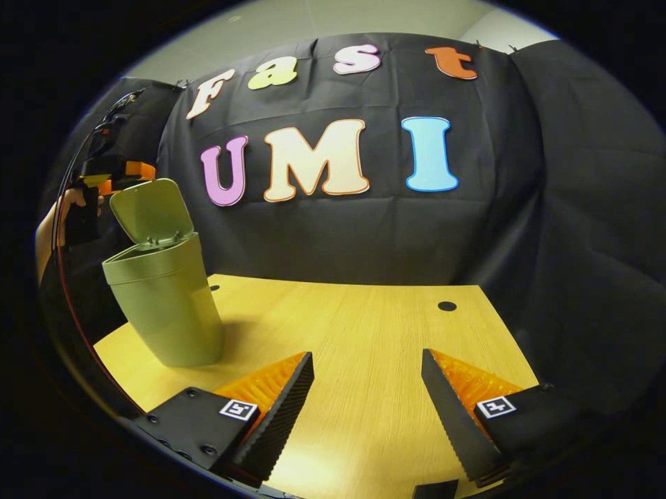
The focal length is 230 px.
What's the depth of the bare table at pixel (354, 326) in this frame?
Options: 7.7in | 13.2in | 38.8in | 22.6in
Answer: 22.6in
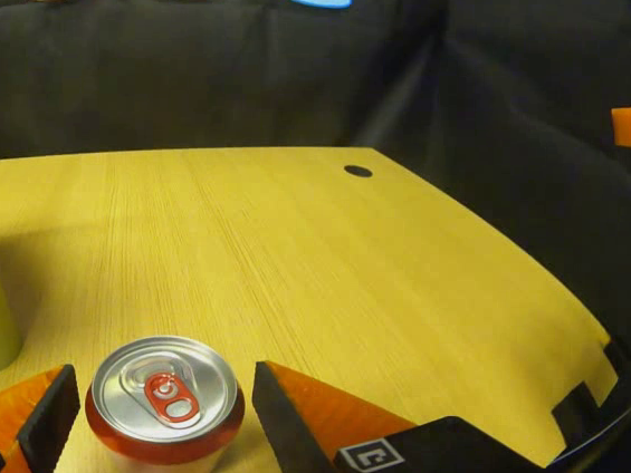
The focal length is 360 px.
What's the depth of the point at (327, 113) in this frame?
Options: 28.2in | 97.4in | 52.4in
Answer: 28.2in
